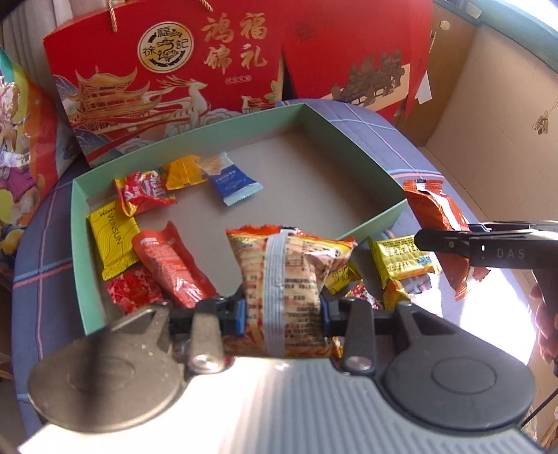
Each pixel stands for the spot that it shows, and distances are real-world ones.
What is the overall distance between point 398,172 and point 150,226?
15.38 inches

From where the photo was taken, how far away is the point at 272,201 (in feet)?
1.110

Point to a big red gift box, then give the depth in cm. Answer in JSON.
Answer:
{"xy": [157, 70], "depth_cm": 26.6}

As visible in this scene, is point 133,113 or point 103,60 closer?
point 103,60

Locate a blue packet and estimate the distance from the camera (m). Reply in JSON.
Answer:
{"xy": [232, 181], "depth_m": 0.333}

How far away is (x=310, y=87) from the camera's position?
513 mm

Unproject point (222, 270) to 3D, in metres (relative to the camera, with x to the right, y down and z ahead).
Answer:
(-0.065, 0.050, 0.277)

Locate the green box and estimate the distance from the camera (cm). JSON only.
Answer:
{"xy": [77, 244], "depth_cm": 22.6}

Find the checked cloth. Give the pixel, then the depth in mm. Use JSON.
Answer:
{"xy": [366, 122], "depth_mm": 526}

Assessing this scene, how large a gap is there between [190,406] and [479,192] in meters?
1.531

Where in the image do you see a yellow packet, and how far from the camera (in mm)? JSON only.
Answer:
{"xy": [113, 237], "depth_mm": 261}

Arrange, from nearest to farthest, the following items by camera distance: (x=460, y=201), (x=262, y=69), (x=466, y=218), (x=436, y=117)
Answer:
(x=262, y=69) < (x=466, y=218) < (x=460, y=201) < (x=436, y=117)

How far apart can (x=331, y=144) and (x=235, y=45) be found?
0.207 m

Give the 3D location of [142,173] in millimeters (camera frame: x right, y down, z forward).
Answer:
(-189, -69, 313)

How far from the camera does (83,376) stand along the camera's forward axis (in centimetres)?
4.2

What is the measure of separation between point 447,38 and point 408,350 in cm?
126.0

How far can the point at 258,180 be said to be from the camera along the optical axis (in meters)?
0.360

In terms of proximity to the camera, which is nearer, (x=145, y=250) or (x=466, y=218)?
(x=145, y=250)

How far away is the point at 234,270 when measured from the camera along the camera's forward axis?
278mm

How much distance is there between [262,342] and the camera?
0.105 meters

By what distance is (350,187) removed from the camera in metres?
0.367

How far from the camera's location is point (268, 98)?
0.376m
